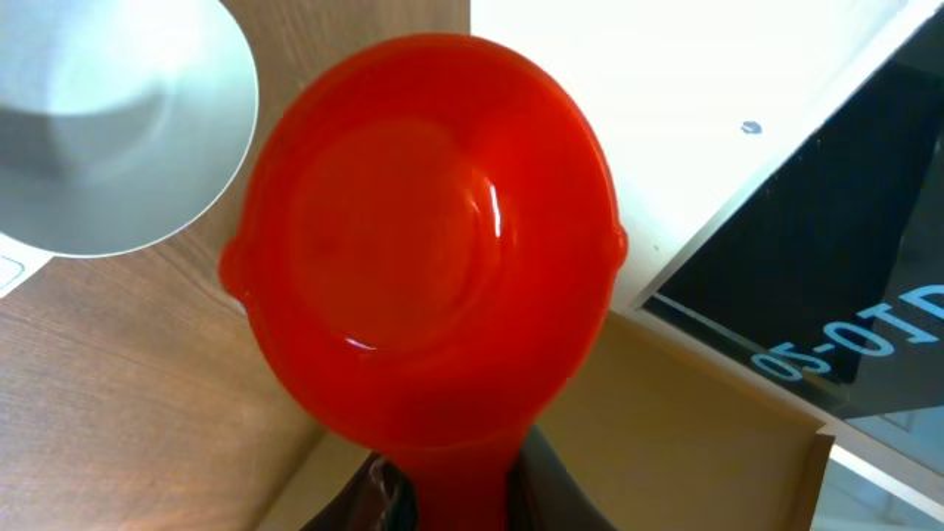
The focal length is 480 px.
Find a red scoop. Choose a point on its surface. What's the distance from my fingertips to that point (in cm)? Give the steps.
Where the fingertips would meet: pixel (468, 435), depth ≈ 9.5 cm
Red scoop: pixel (424, 257), depth ≈ 9.7 cm
Forward = object depth − fingertip depth = 9.7 − 9.5 = 0.2 cm
Right of the fingertips ≈ -0.9 cm
Down from the fingertips ≈ -3.6 cm
Total distance = √(forward² + right² + down²) = √(0.2² + (-0.9)² + (-3.6)²) = 3.7 cm
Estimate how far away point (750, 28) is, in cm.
41.4
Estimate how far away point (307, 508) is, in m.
0.83
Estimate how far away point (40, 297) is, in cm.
28.1
